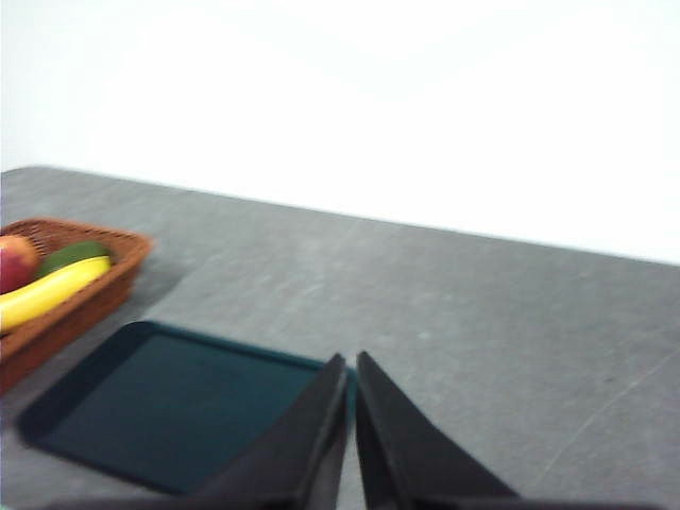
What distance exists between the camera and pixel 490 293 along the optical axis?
0.61 meters

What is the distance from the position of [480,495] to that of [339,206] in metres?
0.74

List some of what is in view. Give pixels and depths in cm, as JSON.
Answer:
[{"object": "dark tray", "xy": [170, 404], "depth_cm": 42.3}]

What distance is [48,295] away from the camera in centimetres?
47.9

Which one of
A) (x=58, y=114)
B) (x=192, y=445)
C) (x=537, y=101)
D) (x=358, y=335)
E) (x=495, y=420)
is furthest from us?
(x=58, y=114)

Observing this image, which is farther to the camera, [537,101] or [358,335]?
[537,101]

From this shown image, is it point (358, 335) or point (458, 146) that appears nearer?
point (358, 335)

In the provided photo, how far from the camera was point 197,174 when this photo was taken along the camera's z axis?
2.776ft

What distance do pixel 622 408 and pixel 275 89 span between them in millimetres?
611

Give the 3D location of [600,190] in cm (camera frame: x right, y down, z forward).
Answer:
(35.0, -8.7, 66.7)

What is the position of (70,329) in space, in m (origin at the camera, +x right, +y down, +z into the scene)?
(-0.277, 0.076, 0.481)

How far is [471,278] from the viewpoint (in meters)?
0.64

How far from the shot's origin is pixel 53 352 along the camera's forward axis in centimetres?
47.2

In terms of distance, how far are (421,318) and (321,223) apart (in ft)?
0.90

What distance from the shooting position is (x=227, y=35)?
2.357 ft

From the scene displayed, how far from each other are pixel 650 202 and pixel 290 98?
534 mm

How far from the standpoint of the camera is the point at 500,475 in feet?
1.24

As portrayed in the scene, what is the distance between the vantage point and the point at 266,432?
3.28 inches
